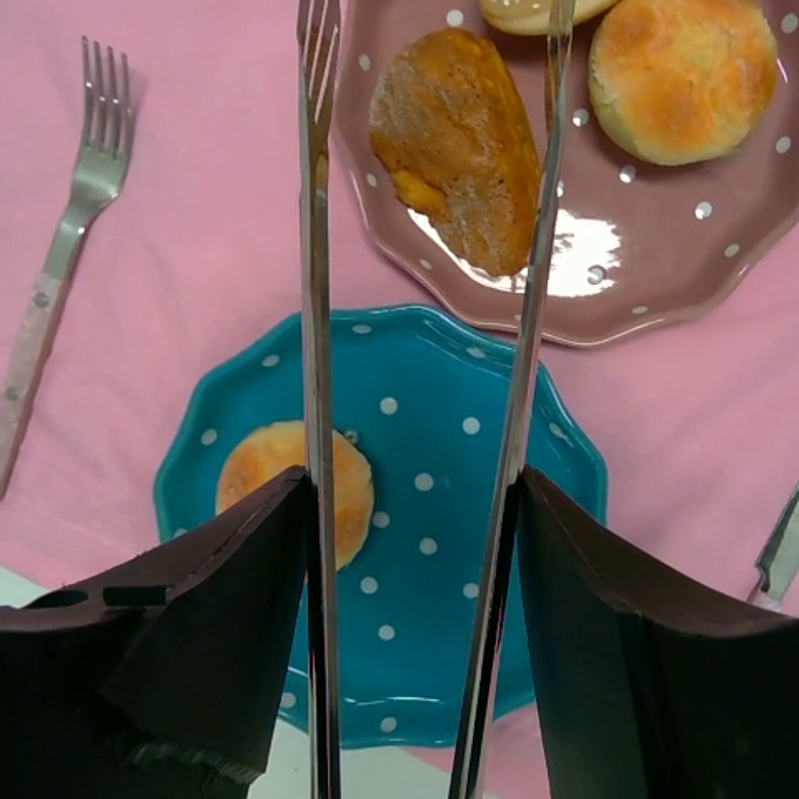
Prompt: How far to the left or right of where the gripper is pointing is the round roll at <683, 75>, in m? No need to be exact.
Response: Estimate: 0.09m to the right.

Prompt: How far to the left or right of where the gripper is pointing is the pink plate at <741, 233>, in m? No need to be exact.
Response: Estimate: 0.13m to the right.

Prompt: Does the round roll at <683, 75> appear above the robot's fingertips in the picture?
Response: Yes.

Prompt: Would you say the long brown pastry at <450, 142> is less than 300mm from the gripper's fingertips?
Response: Yes.

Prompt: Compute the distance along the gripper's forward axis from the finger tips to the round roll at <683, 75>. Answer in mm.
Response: Roughly 151mm ahead of the tips.

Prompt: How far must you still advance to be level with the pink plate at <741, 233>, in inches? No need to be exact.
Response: Around 5in forward.

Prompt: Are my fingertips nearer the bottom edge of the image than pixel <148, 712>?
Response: No.

